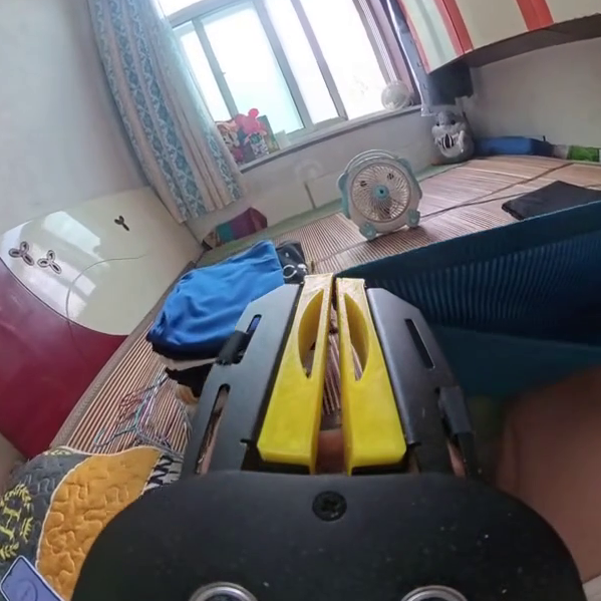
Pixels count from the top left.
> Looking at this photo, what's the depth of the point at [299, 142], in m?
2.01 metres
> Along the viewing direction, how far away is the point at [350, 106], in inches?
86 inches
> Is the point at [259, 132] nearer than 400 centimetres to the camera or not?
yes
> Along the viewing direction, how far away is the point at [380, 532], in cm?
4 centimetres
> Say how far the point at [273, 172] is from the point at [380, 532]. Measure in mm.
2310 millimetres
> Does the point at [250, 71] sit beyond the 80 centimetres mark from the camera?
yes
